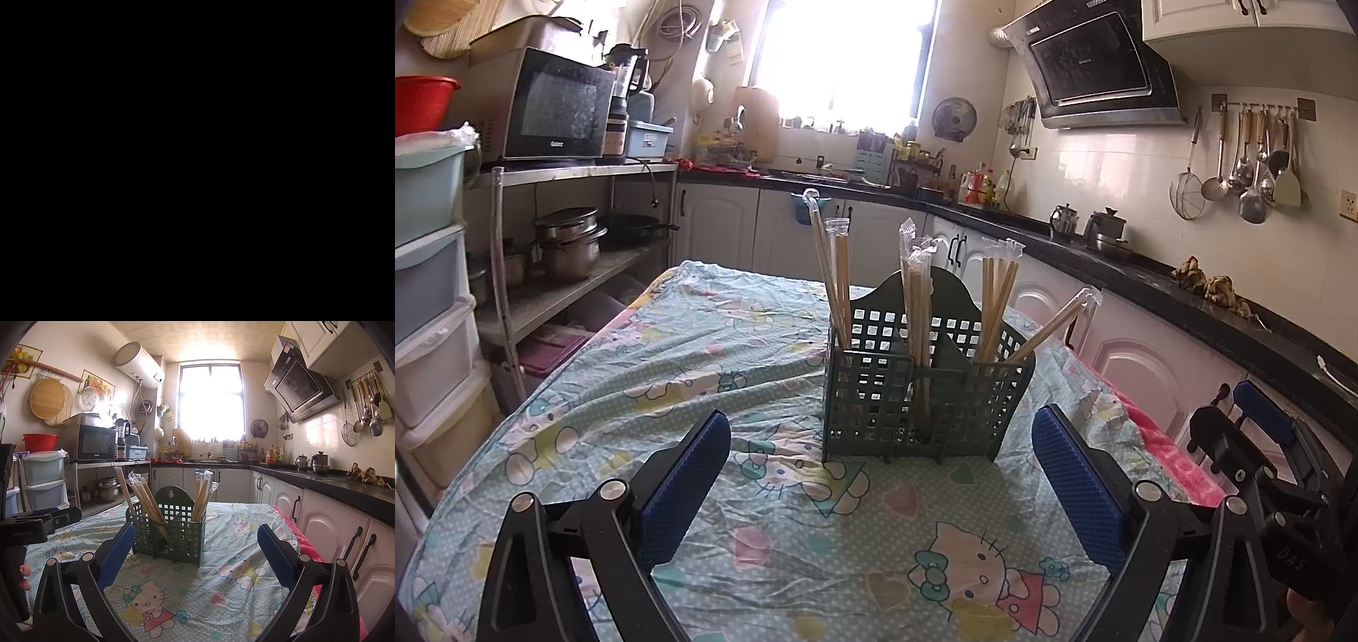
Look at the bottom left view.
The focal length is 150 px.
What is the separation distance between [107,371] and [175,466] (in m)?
1.540

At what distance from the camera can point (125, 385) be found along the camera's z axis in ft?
5.303

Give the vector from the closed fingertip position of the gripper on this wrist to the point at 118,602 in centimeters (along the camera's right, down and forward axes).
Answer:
(-13.3, 16.4, 4.1)

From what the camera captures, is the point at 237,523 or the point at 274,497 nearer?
the point at 237,523

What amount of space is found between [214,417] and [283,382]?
1366 mm

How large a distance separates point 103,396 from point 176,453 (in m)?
1.358

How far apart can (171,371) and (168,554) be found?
9.781ft

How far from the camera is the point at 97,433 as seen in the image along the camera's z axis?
3.076 feet

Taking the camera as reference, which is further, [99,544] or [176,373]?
[176,373]

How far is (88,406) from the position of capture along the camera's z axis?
106.7cm

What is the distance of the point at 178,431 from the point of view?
7.638 feet

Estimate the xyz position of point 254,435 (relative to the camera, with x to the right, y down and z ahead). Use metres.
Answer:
(0.899, -0.736, 2.140)

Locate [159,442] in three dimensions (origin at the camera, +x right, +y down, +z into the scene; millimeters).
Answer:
(-588, -661, 2321)

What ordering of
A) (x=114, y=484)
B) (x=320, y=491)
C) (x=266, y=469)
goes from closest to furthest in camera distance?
1. (x=320, y=491)
2. (x=266, y=469)
3. (x=114, y=484)

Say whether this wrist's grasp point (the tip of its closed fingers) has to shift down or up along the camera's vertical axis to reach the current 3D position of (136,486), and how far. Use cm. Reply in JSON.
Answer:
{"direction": "up", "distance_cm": 3.0}

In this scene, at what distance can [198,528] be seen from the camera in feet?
0.942

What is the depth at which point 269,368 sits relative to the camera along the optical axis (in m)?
1.918

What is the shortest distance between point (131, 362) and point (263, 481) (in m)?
1.906

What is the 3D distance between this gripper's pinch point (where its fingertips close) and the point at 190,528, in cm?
17.1

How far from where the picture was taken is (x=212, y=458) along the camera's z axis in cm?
218.5

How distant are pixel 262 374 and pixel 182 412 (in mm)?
1620

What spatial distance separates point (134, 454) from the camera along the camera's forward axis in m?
1.594

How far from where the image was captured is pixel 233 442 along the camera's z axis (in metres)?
2.229

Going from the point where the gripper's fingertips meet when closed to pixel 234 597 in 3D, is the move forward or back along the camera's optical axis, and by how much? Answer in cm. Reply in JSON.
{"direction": "forward", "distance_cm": 7.0}

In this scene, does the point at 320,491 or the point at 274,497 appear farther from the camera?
the point at 274,497

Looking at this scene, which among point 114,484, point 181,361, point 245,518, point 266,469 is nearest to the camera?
point 245,518

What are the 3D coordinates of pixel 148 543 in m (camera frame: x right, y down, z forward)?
(-0.111, 0.138, 0.320)
